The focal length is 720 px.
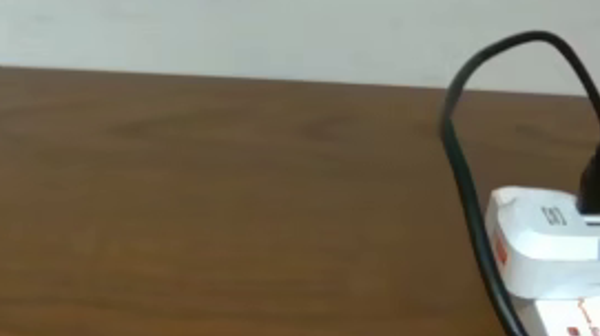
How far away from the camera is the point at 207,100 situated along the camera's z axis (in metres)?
0.576

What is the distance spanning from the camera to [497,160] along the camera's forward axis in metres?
0.503

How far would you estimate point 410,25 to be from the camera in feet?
1.963

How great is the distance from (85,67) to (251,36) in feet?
0.474

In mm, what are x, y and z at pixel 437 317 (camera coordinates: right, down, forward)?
(69, 75, 356)

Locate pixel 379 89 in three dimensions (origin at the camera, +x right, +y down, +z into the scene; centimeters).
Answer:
(6.7, -6.5, 60.2)

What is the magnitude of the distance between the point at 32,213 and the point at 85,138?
0.316ft

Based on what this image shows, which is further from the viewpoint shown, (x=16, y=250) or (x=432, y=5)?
(x=432, y=5)

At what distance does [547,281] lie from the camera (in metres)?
0.332

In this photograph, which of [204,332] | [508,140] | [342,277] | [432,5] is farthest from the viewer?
[432,5]

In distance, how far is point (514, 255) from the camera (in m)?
0.334

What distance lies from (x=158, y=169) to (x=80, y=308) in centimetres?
14.0

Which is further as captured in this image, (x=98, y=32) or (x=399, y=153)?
(x=98, y=32)

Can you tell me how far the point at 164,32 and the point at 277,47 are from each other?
0.094 meters

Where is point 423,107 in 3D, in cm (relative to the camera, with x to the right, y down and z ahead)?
(10.0, -4.8, 57.3)

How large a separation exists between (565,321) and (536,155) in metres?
0.211

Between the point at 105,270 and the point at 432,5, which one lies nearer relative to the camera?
the point at 105,270

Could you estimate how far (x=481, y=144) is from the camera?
20.64 inches

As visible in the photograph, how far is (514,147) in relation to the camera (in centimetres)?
52.1

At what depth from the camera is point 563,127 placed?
55.5 centimetres

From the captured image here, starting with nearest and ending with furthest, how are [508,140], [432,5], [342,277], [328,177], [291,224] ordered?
[342,277] → [291,224] → [328,177] → [508,140] → [432,5]

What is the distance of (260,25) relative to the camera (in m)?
0.601

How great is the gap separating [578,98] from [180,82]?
337mm
